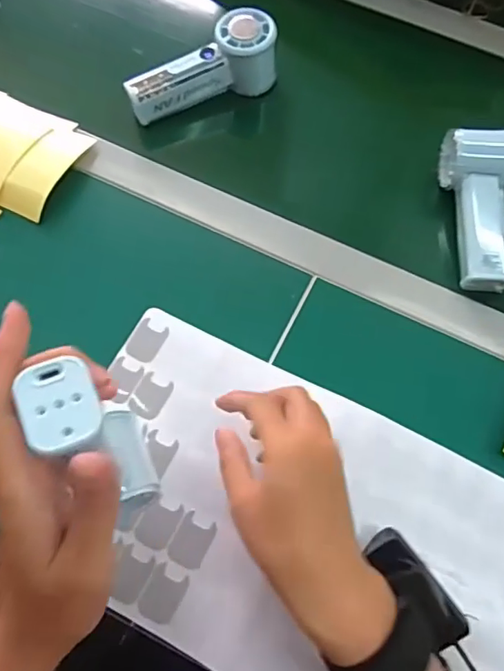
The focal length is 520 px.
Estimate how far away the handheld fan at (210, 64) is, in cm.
51.5
